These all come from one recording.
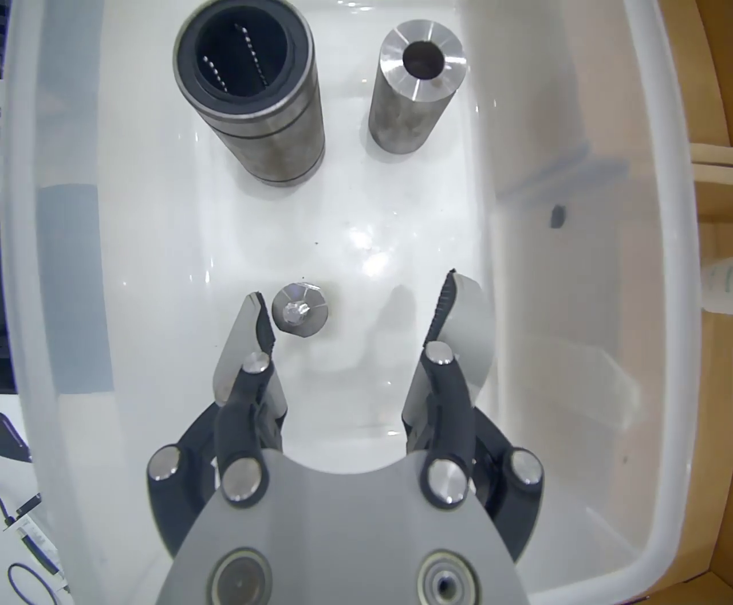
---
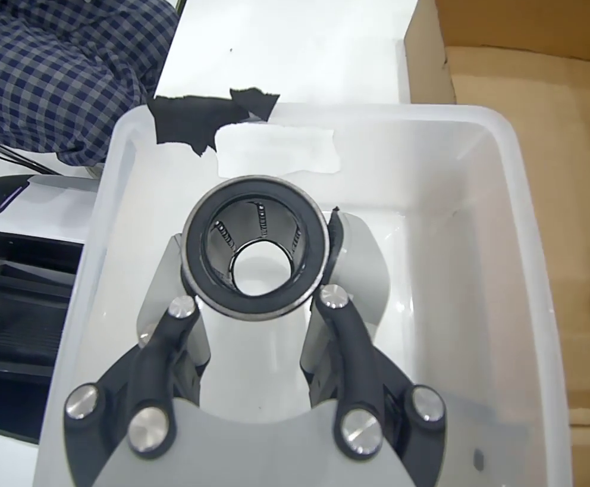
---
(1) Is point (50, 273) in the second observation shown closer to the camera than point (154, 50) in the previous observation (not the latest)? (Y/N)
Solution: N
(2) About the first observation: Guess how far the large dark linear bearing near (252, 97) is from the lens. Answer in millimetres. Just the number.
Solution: 93
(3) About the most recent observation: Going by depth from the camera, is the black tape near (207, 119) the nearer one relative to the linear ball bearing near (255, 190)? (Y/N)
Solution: N
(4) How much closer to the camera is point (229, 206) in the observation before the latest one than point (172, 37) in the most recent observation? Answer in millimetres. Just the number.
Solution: 270
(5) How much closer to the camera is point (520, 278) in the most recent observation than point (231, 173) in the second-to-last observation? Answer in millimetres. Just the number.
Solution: 42
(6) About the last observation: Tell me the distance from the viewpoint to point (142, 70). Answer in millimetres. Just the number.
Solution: 435
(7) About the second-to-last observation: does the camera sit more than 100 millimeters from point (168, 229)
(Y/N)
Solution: Y
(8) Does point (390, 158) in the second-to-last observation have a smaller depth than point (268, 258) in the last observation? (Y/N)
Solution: Y
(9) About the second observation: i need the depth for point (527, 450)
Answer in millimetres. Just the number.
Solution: 103
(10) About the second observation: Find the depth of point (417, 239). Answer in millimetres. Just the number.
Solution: 214
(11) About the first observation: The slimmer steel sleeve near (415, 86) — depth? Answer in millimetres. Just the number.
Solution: 112
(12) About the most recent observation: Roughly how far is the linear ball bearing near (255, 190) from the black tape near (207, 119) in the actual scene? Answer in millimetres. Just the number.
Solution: 60
